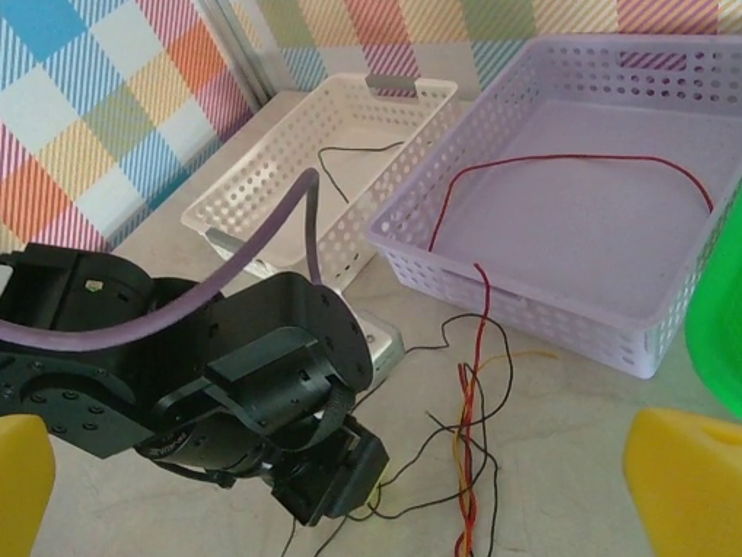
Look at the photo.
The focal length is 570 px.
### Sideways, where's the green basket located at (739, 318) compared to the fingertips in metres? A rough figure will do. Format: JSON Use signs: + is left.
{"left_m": -0.25}

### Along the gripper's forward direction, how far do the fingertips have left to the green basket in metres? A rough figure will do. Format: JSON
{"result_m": 0.22}

